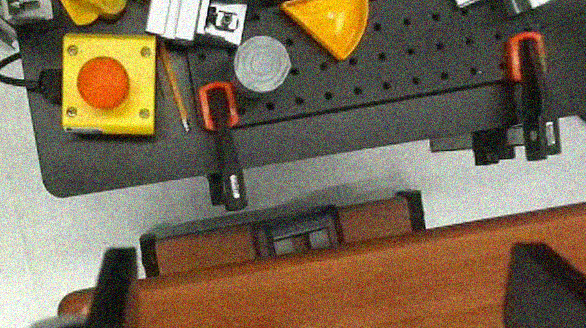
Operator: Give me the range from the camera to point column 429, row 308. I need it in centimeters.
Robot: 57.6
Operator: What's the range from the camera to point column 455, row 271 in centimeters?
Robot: 57.9
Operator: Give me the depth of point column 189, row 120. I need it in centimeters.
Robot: 59.2
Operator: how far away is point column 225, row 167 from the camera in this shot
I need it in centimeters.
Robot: 56.1
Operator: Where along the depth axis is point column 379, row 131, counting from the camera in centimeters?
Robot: 61.5
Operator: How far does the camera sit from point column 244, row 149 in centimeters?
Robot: 59.7
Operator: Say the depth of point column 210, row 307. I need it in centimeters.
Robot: 54.5
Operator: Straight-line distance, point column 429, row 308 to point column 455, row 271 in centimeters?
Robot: 3.7
